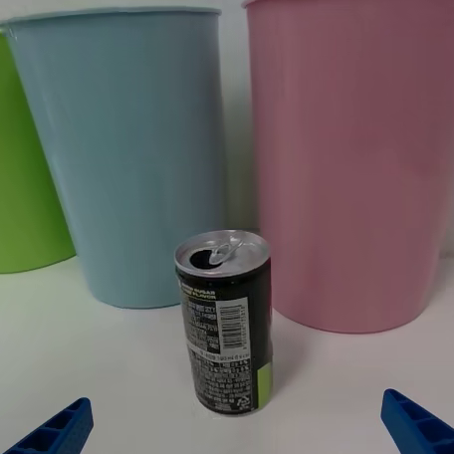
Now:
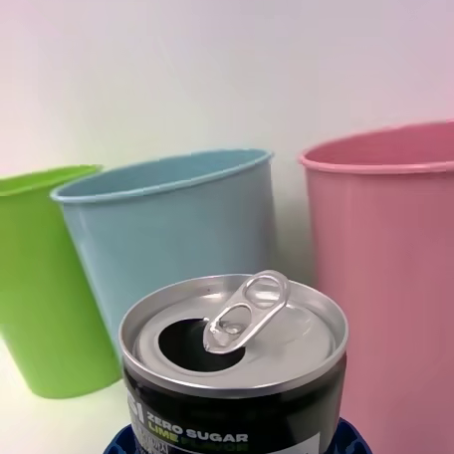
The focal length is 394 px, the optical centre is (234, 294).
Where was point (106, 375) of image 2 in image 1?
[55, 252]
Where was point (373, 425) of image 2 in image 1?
[298, 261]
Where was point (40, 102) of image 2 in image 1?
out of view
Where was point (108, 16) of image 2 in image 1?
out of view
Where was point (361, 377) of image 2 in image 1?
[289, 213]
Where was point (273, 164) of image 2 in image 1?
[225, 47]
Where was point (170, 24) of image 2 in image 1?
out of view
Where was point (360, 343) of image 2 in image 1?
[289, 177]
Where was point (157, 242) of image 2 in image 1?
[109, 71]
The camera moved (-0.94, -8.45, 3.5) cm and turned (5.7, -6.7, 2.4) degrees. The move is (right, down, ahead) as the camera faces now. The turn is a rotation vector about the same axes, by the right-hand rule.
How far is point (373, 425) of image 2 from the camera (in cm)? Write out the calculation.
In image 1: (298, 261)
Lens distortion: small
Corrected for the turn = (298, 261) rotated by (-5.7, 6.7, -2.4) degrees = (345, 296)
Parallax in y = 296 - 425 = -129 px
Pixels from centre = 296 - 294 = 2 px
Depth = (focal length * move down - pixels from centre * move ahead) / parallax = (394 * (-8.45) - 2 * 3.5) / (-129) = (-3329.3 - 7) / (-129) = -3336.3 / (-129) = 25.9 cm
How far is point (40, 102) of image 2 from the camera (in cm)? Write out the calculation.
In image 1: out of view, so can't triangulate
Depth by eye: about 48.3 cm
